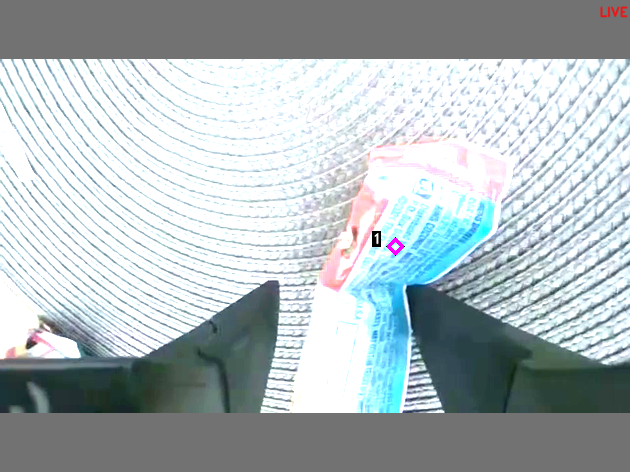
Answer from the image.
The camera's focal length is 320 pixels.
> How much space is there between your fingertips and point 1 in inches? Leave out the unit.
1.2
